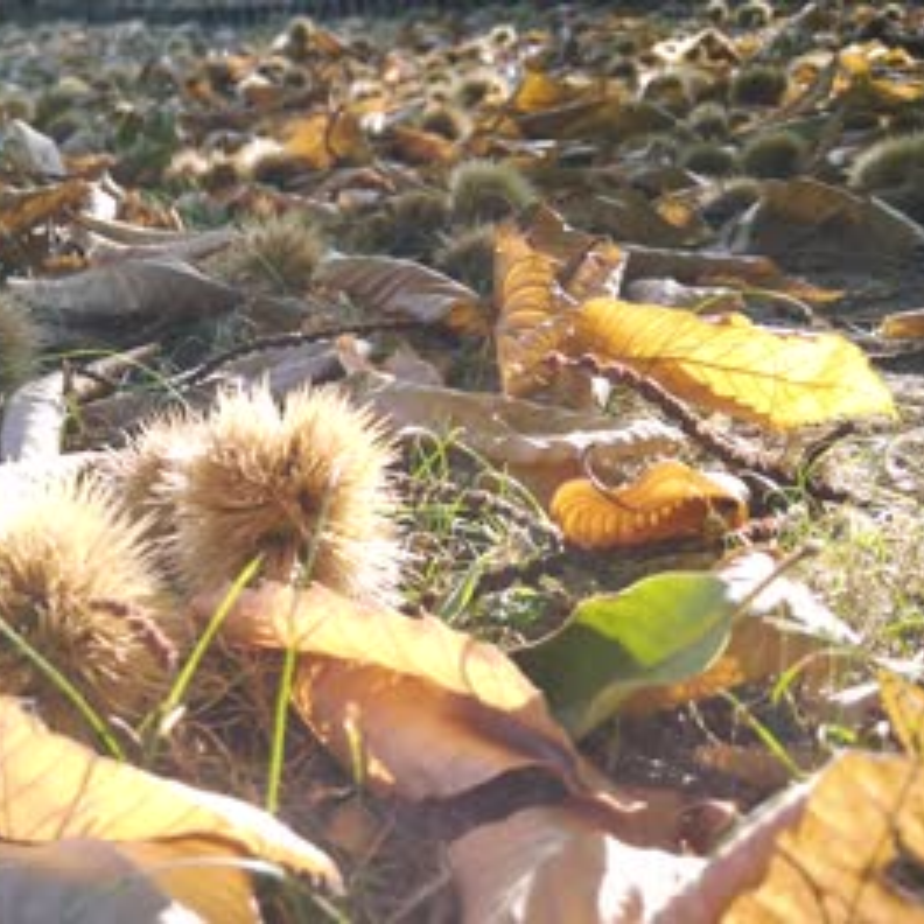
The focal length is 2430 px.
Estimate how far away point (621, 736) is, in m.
0.592
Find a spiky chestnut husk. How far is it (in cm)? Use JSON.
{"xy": [8, 579], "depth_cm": 57.0}
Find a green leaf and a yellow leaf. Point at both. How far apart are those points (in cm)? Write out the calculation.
Green leaf: at (631, 645), depth ≈ 57.3 cm
Yellow leaf: at (43, 785), depth ≈ 53.4 cm
Offset in the image plane ≈ 13.8 cm
Depth offset = 57.3 − 53.4 = 3.9 cm
Total distance = √(offset in the image plane² + depth offset²) = √(13.8² + 3.9²) = 14.3 cm
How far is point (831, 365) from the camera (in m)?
0.724
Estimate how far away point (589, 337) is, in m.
0.798
